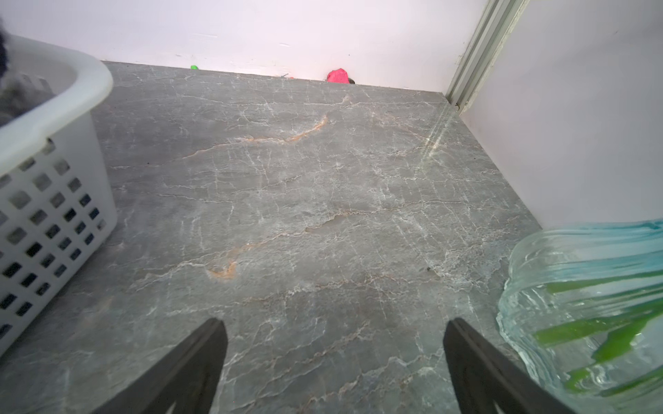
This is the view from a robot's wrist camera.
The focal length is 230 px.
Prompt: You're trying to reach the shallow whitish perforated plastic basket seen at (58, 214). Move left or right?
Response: Left

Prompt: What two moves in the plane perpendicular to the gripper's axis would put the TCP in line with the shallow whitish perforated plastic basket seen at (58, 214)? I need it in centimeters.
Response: 15.1 cm to the left, 2.8 cm up

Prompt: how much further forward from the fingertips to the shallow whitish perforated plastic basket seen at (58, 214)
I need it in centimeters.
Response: 4.6 cm

